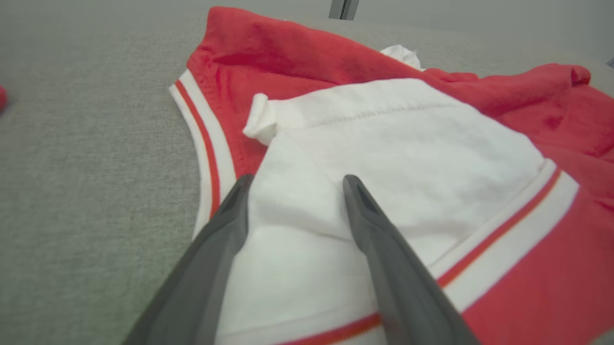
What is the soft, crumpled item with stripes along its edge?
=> It is a piece of red and white fabric, possibly a garment.
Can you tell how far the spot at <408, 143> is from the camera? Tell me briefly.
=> Approximately 0.104 metres.
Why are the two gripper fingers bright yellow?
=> They aren't yellow; the gripper fingers are dark grey or black.
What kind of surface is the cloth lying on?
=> A plain grey surface
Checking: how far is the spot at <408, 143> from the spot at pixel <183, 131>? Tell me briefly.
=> 0.110 metres
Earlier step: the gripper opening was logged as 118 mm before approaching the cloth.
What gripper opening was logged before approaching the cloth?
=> The logged gripper opening was 118 mm.
